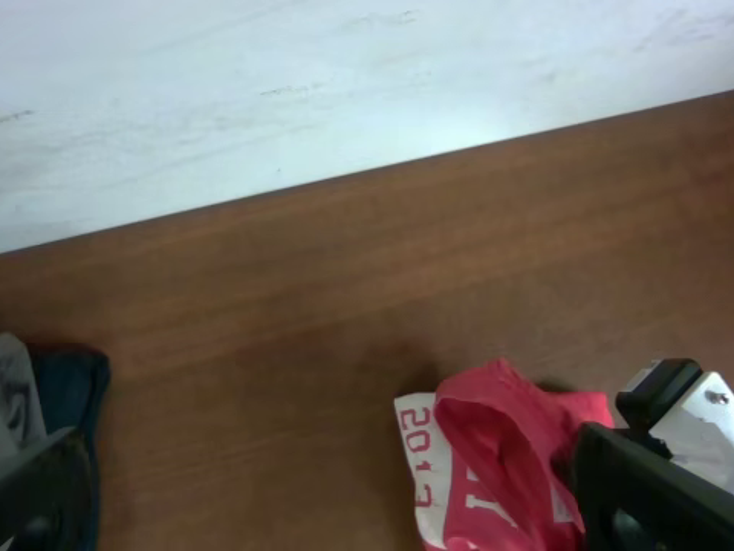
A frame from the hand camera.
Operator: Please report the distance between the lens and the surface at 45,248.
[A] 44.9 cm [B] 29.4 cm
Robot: [A] 44.9 cm
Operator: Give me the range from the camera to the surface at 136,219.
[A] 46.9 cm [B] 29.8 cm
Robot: [A] 46.9 cm
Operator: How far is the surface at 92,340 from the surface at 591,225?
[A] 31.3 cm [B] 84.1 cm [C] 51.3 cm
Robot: [C] 51.3 cm
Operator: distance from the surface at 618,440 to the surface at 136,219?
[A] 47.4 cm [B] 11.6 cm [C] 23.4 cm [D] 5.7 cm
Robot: [A] 47.4 cm
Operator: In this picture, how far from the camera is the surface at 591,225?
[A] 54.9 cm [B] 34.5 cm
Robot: [A] 54.9 cm
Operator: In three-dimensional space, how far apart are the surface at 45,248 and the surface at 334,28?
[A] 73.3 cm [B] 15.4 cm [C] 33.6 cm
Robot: [C] 33.6 cm
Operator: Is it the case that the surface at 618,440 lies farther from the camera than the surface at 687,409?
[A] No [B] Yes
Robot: [A] No
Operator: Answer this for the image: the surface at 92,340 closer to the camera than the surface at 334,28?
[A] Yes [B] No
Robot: [B] No
